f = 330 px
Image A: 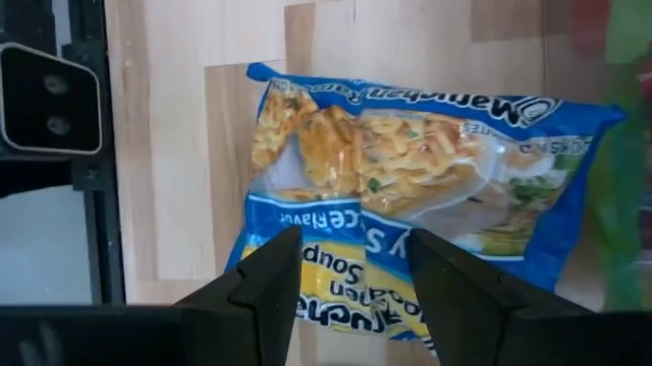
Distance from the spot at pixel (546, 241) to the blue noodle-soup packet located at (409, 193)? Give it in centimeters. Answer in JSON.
{"result_cm": 5.5}

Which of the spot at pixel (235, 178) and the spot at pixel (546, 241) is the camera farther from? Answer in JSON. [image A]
{"result": "spot at pixel (235, 178)"}

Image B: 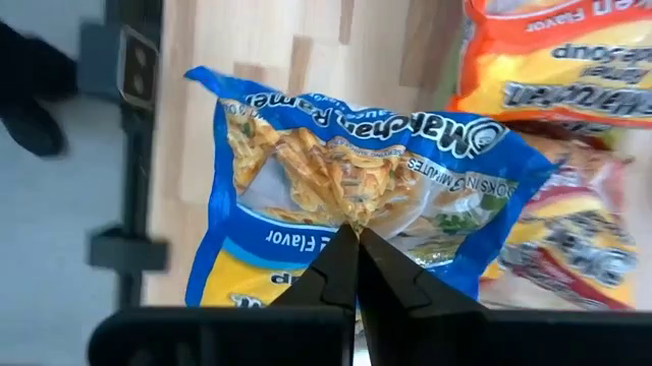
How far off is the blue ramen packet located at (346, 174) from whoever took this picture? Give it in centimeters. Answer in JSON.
{"result_cm": 11.6}

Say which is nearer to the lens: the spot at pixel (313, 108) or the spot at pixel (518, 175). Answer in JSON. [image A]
{"result": "spot at pixel (518, 175)"}

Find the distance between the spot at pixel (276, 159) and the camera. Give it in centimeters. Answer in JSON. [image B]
{"result_cm": 12.4}

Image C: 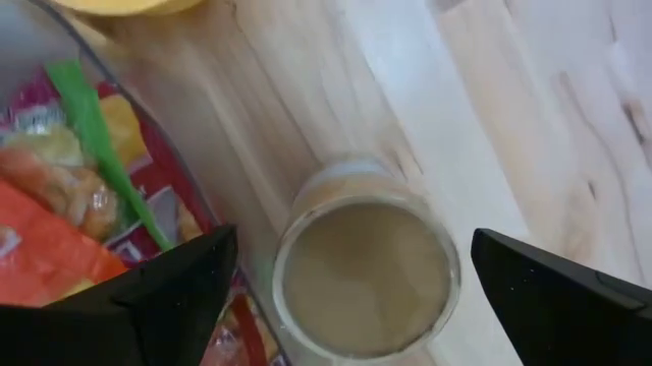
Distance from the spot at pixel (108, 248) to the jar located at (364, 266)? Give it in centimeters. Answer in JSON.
{"result_cm": 10.0}

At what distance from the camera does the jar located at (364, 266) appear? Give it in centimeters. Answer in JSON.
{"result_cm": 10.2}

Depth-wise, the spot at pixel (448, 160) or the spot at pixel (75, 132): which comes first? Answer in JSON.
{"result": "spot at pixel (75, 132)"}

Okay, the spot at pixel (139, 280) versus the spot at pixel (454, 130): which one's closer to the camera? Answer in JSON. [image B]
{"result": "spot at pixel (454, 130)"}

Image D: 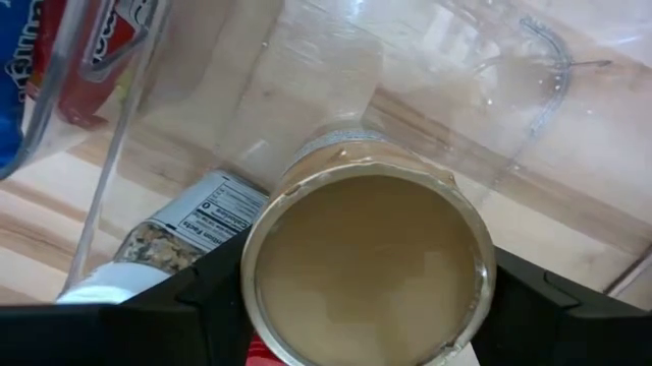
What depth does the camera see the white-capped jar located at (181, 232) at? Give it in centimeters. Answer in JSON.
{"result_cm": 12.3}

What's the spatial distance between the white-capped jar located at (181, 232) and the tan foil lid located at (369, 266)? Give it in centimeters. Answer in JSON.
{"result_cm": 7.8}

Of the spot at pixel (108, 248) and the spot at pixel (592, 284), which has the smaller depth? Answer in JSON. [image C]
{"result": "spot at pixel (592, 284)"}

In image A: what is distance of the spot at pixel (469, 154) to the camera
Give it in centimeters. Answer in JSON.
{"result_cm": 10.1}

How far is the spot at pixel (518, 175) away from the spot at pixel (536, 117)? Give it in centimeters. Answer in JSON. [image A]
{"result_cm": 2.0}

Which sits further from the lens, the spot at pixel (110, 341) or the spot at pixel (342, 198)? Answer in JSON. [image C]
{"result": "spot at pixel (342, 198)"}

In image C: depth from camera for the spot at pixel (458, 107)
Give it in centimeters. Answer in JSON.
{"result_cm": 19.5}

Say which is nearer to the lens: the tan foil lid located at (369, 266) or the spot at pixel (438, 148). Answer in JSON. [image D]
{"result": "tan foil lid located at (369, 266)"}

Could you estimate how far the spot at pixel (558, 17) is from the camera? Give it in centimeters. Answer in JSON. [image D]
{"result_cm": 15.6}

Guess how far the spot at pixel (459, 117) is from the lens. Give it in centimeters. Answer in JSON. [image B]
{"result_cm": 11.9}

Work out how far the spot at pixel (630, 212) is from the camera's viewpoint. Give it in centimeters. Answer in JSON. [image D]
{"result_cm": 18.5}

